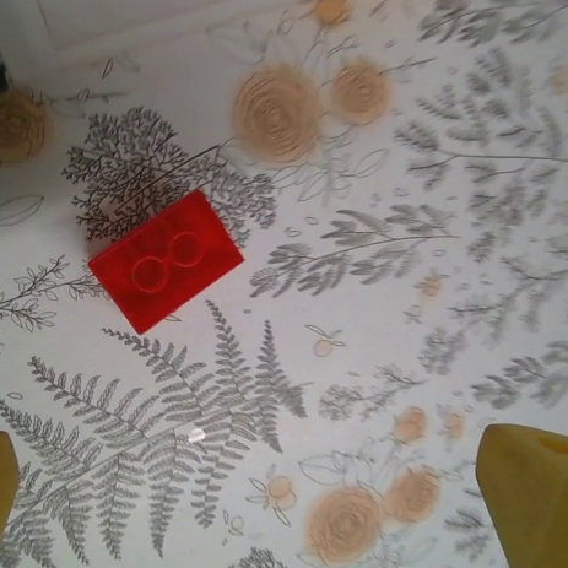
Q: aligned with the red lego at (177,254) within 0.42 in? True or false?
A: false
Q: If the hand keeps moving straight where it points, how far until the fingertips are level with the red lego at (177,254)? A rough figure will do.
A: 9 cm in the pointing direction.
